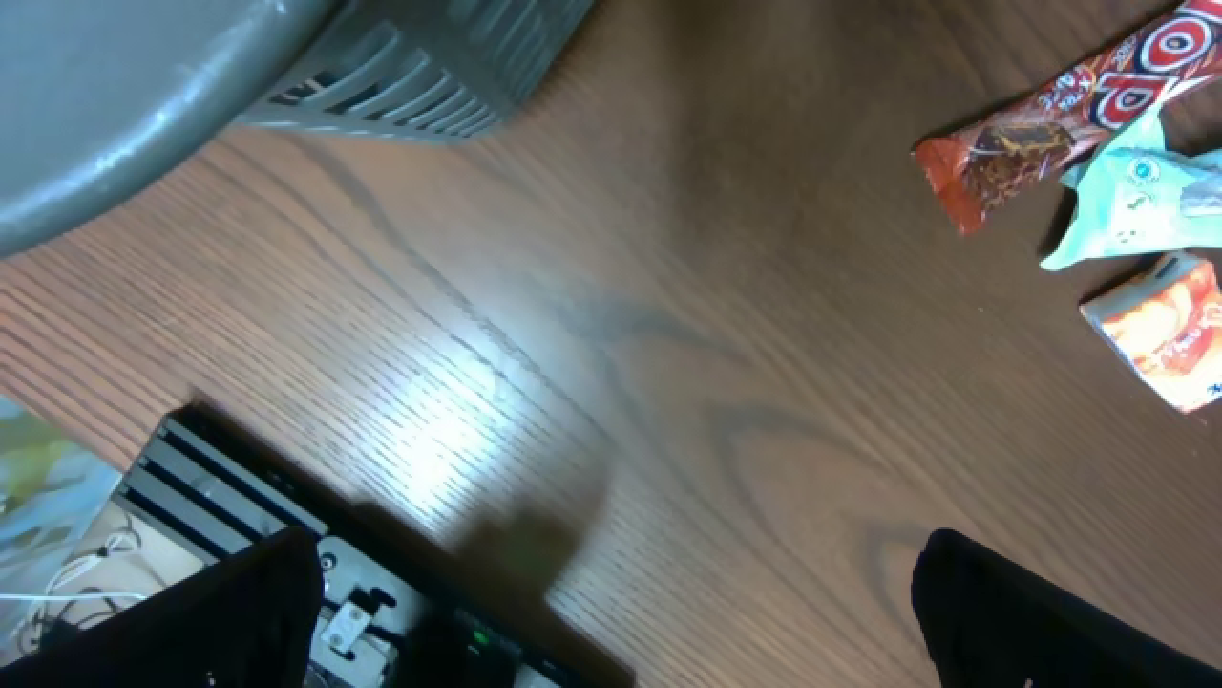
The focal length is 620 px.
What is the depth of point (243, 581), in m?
0.08
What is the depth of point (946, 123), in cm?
31.4
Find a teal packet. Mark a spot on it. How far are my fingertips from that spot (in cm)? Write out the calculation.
Where the fingertips would meet: pixel (609, 564), depth ~ 9.5 cm
Teal packet: pixel (1148, 190), depth ~ 28.0 cm
Forward = object depth - fingertip depth = 28.0 - 9.5 = 18.5 cm
Right of the fingertips ~ 24.4 cm
Down from the fingertips ~ -10.5 cm
Total distance = sqrt(forward**2 + right**2 + down**2) = sqrt(18.5**2 + 24.4**2 + (-10.5)**2) = 32.4 cm
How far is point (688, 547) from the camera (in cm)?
35.4
